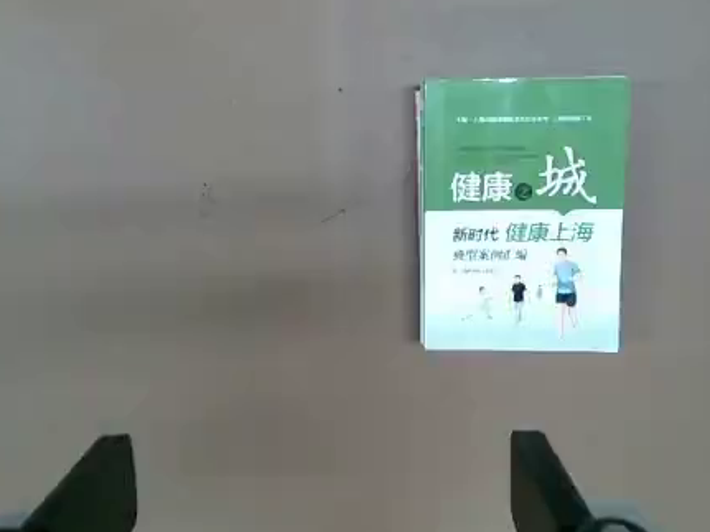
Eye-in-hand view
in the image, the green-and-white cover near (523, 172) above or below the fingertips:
above
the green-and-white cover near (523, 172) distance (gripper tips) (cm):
43
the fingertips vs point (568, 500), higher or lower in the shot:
higher
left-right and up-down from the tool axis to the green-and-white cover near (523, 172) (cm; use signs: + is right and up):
[14, 4]
